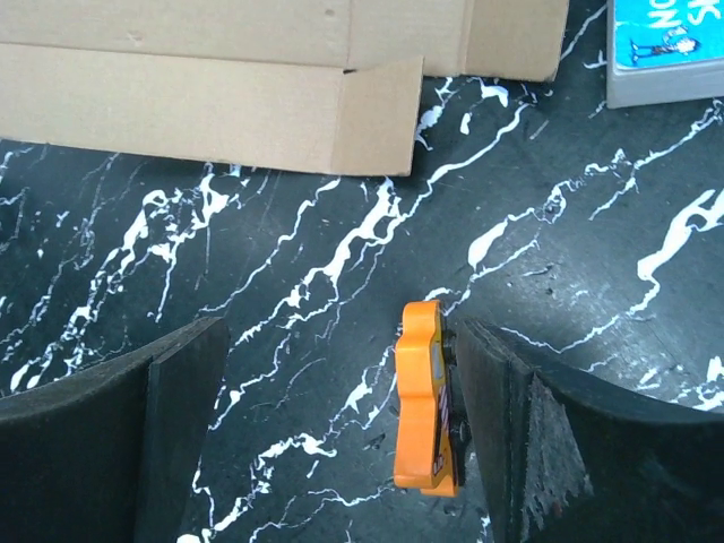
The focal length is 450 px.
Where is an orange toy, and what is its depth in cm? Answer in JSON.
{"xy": [423, 457], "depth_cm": 17.4}
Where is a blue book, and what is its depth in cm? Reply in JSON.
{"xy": [664, 42], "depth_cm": 17.0}
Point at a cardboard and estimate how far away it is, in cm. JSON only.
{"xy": [242, 82], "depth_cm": 25.1}
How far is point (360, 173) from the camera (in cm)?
23.8
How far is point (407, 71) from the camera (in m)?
0.220
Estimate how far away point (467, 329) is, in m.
0.139
